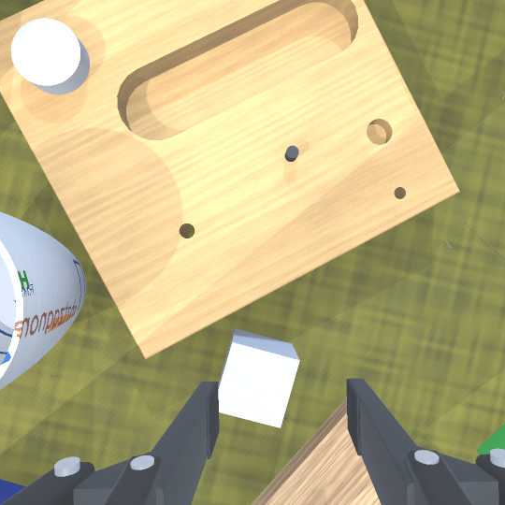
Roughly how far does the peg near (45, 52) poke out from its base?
1 centimetre
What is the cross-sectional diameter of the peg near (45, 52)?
3 centimetres
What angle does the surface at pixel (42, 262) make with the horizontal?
86°
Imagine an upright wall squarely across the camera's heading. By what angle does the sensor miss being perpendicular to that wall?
1°
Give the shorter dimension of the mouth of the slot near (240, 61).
3 centimetres
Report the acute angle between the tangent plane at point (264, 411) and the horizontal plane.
0°
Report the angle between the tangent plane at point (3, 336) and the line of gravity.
17°
